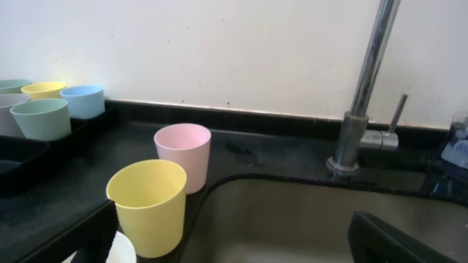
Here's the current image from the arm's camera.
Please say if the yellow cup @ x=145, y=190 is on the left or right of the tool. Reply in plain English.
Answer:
To bring the tool in line with the yellow cup @ x=145, y=190, nudge it left.
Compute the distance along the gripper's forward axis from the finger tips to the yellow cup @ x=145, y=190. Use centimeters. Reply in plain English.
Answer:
Depth-wise, along the approach, the yellow cup @ x=145, y=190 lies in front of the fingers by 13.8 cm.
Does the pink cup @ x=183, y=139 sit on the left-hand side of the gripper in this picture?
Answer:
yes
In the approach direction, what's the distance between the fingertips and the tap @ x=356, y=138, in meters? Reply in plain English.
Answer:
Along where the gripper points, the separation between its tips and the tap @ x=356, y=138 is 0.262 m.
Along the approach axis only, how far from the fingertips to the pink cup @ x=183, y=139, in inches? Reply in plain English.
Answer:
Along the gripper's pointing direction, the pink cup @ x=183, y=139 lies ahead of the fingertips by 9.4 in.
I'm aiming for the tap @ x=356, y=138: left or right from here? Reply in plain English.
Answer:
To reach the tap @ x=356, y=138, the hand has to go right.
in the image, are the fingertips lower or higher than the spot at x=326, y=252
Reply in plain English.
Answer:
In the image, the fingertips appear higher than the spot at x=326, y=252.
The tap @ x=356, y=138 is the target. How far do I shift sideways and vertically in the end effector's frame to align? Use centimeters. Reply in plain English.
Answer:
The sideways and vertical offset from the gripper's axis to the tap @ x=356, y=138 is 19.0 cm to the right and 10.8 cm down.
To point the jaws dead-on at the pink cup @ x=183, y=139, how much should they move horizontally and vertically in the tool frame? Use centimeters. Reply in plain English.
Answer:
To center the pink cup @ x=183, y=139 on the tool axis, the gripper moves 7.9 cm to the left and 10.0 cm down.
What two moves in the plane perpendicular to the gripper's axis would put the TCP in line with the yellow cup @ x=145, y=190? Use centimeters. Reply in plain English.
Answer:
The sideways and vertical offset from the gripper's axis to the yellow cup @ x=145, y=190 is 10.3 cm to the left and 11.0 cm down.
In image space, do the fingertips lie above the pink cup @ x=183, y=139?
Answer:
No.
